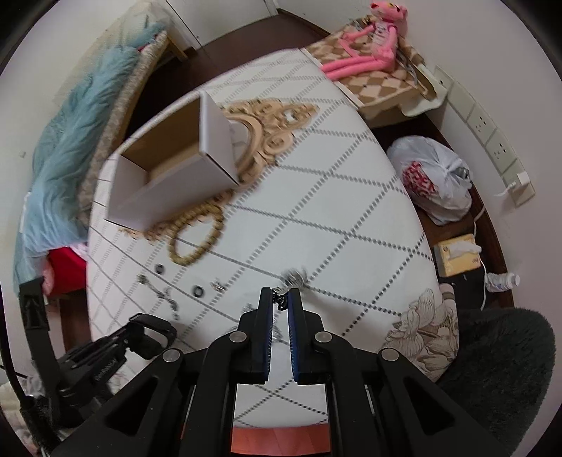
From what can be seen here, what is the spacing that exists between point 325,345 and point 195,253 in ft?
0.665

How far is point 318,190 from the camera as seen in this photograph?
214mm

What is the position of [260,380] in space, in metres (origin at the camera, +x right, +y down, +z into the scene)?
(-0.007, 0.048, 0.062)

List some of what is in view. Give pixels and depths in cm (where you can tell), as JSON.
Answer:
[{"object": "thick silver chain bracelet", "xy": [293, 278]}, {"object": "dark furry seat", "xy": [499, 366]}, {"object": "tissue box", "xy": [457, 255], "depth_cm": 42.8}, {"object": "blue blanket", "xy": [70, 158]}, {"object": "plastic bag", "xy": [436, 179], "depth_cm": 40.7}]

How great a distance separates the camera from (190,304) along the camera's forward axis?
22.7cm

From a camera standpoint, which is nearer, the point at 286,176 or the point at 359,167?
the point at 359,167

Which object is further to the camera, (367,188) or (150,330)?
(150,330)

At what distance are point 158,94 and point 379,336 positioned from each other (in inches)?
83.66

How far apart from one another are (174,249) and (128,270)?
11.4 cm

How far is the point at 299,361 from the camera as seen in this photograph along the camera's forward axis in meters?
0.065

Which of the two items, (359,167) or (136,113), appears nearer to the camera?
(359,167)

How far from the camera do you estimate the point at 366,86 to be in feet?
1.613

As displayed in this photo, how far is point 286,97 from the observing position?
0.264 m

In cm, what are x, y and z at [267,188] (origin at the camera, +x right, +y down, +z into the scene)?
(-1.3, -5.4, 23.2)

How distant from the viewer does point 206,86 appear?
34.2 cm

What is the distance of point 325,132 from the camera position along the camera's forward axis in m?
0.229

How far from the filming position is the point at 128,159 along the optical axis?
0.897 ft

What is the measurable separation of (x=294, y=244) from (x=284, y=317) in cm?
7.0
